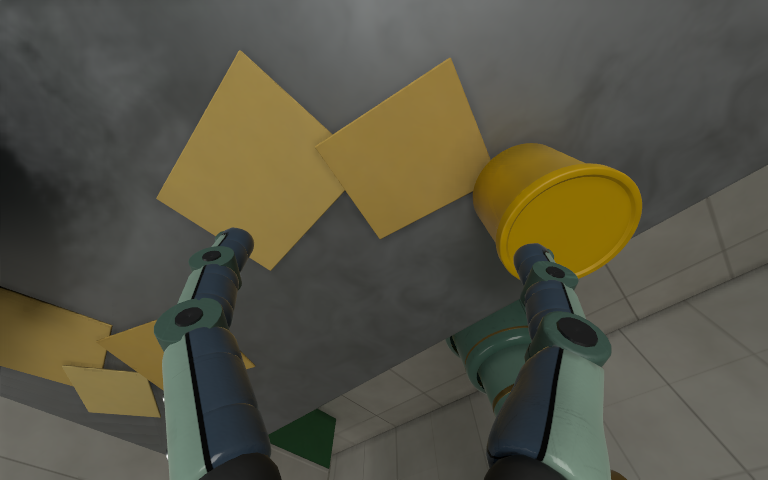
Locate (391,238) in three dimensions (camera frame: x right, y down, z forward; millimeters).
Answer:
(9, -2, 324)

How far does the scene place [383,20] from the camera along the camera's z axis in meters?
0.220

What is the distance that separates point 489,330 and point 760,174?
4.187ft

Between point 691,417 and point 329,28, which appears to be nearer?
point 329,28

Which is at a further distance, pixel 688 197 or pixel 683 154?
pixel 688 197

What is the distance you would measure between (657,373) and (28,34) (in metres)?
1.946

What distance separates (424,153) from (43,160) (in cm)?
37.7

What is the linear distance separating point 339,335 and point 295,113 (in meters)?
0.299

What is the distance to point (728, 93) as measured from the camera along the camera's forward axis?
0.806 ft

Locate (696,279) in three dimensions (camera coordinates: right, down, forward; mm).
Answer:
(1417, 179, 1270)

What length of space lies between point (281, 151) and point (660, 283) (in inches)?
67.86

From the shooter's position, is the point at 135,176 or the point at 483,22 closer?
the point at 483,22

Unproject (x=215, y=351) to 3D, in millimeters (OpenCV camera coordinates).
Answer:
(-30, 20, 50)

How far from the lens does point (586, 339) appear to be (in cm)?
5.5

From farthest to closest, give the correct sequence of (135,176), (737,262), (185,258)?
(737,262)
(185,258)
(135,176)

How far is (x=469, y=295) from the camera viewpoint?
1.210ft

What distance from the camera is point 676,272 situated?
4.101 feet

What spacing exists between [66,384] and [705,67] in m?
0.931

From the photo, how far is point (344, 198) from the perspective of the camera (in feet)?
0.978

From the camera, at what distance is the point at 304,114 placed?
0.830 ft

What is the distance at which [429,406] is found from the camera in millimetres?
1825

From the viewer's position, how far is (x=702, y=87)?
9.58 inches

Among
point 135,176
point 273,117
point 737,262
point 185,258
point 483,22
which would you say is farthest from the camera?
point 737,262
